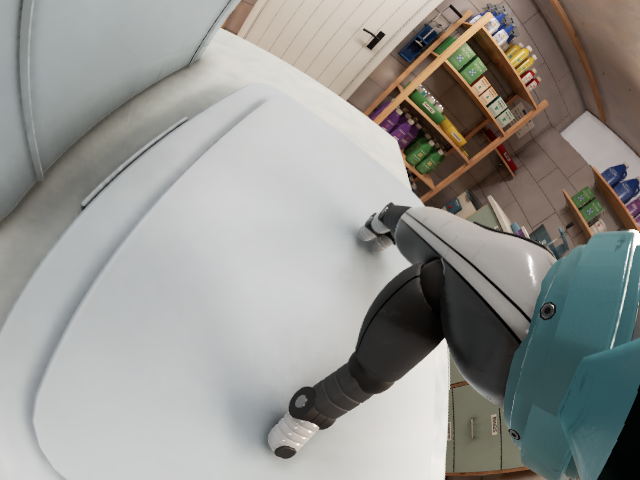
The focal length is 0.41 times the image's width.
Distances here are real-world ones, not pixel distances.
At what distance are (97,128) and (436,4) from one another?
6.050 feet

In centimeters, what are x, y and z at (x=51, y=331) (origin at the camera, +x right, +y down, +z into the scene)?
(-12.0, 4.1, 6.7)

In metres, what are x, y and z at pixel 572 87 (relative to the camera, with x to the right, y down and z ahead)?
(2.155, -1.301, 1.191)

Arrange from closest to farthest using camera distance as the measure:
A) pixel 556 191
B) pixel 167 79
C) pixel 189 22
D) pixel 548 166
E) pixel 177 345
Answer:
pixel 177 345 → pixel 189 22 → pixel 167 79 → pixel 556 191 → pixel 548 166

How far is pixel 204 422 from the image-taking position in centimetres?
8.8

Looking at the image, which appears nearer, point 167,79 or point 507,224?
point 167,79

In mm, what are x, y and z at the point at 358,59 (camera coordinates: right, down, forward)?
(253, -1184, 1419)

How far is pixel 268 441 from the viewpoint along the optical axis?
9.5 centimetres

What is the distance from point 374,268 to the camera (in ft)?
0.699

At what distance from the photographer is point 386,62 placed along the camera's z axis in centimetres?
149.2

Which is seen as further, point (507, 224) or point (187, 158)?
point (507, 224)

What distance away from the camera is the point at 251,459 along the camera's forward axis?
0.088m

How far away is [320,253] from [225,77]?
286 millimetres

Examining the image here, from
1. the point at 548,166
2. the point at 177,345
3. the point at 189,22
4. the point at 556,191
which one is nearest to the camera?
the point at 177,345

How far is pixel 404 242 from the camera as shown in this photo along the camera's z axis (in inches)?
4.39

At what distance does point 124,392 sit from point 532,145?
272.7 centimetres

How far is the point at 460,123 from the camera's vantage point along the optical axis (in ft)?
5.769

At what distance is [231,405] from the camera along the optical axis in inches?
3.91

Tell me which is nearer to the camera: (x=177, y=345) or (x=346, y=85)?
(x=177, y=345)

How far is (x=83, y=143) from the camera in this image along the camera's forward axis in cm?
13.5

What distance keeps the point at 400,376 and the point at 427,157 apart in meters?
1.950

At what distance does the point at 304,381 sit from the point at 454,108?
2170 mm

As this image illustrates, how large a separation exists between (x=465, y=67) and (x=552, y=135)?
1200mm
